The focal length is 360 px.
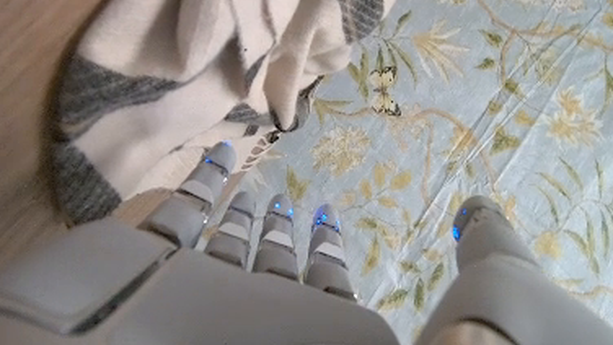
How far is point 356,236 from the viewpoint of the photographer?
1.725 feet

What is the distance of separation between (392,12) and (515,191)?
34.5 centimetres

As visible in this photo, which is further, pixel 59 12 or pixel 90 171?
pixel 90 171

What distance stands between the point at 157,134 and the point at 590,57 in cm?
75.9

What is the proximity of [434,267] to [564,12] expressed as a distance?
0.514 m

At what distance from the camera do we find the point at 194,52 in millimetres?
162

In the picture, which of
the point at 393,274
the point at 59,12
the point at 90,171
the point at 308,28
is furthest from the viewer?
the point at 393,274

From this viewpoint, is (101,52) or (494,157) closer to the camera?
(101,52)

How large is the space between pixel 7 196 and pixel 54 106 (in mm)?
45

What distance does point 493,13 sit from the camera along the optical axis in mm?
653

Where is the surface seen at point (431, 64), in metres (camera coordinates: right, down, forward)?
(0.212, -0.168, 0.614)

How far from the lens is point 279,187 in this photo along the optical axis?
1.761 ft

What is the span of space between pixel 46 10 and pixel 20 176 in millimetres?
74

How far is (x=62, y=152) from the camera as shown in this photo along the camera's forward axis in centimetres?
16.8

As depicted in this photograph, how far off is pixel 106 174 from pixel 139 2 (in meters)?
0.084

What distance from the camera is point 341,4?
0.285 metres

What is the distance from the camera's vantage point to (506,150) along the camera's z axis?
583mm

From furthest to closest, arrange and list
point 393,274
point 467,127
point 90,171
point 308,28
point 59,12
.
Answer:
point 467,127 > point 393,274 > point 308,28 > point 90,171 > point 59,12

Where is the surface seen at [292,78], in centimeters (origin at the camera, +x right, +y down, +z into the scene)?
(-1.1, -7.2, 30.7)

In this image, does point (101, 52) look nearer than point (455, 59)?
Yes

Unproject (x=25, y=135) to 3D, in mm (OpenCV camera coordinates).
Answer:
(-119, -14, 157)

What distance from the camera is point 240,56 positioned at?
206mm

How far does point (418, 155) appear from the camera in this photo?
56.8 centimetres
